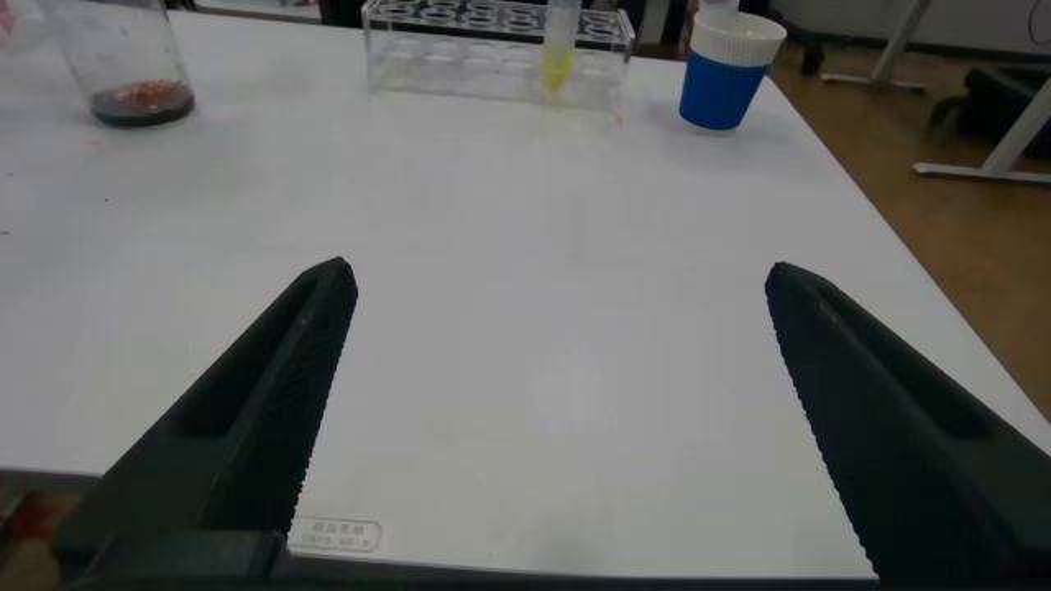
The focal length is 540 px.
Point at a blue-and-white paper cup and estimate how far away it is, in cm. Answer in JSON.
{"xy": [734, 43], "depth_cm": 43.2}
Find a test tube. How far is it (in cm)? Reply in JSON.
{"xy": [564, 25], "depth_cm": 47.5}
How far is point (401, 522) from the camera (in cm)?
21.4
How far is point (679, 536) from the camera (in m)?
0.221
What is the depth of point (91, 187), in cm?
36.0
